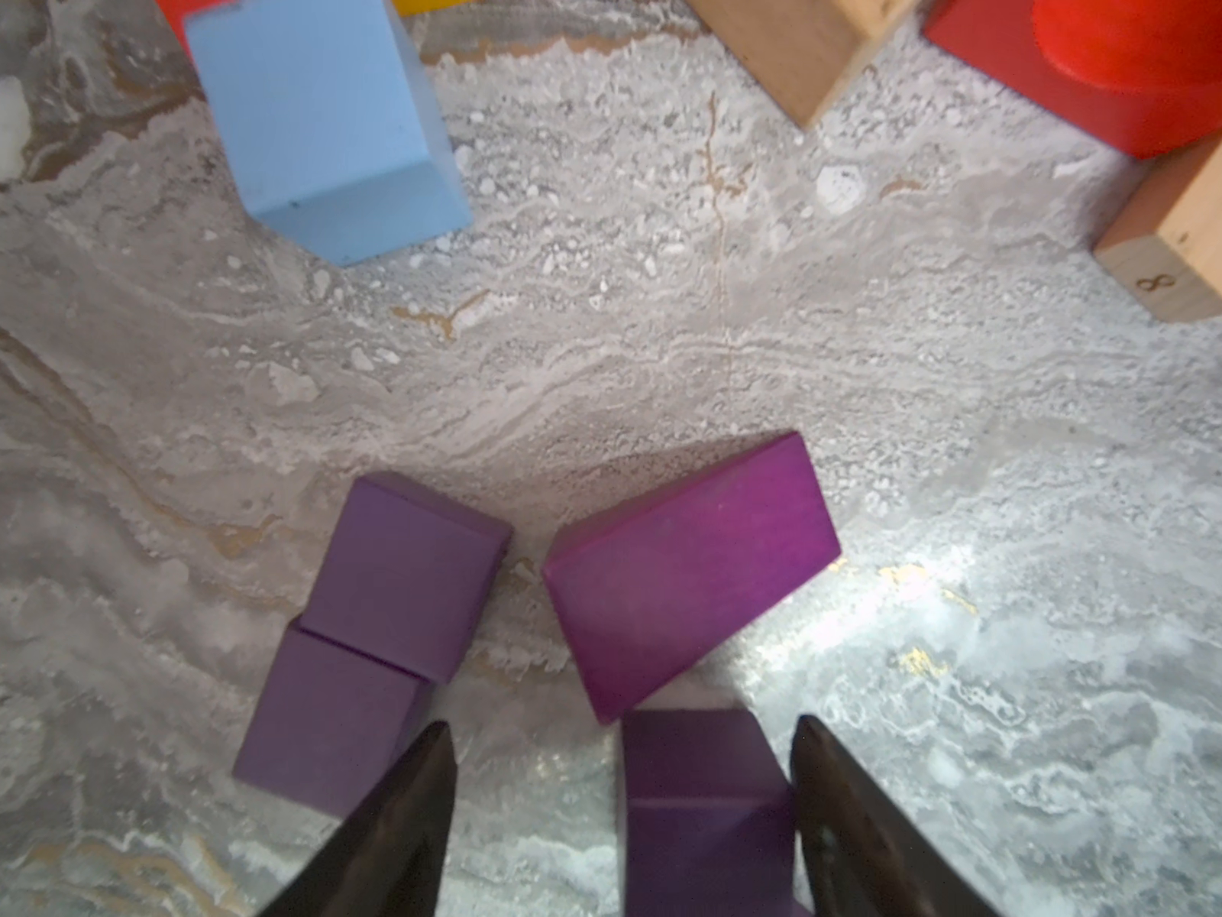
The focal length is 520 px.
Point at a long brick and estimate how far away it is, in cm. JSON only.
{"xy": [690, 573], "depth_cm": 9.8}
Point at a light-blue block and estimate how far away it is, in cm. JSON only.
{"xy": [325, 118], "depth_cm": 7.9}
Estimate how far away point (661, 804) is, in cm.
8.8
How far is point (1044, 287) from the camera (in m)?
0.12
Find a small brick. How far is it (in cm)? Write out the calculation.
Location: (699, 793)
Endpoints: (620, 814), (795, 811)
Apparent size = √((795 − 620)² + (814 − 811)²) = 175 px
True size ≈ 3.0 cm
Distance = focal length × true size ÷ apparent size = 520 × 3.0 ÷ 175 = 8.9 cm
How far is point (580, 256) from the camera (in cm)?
11.1
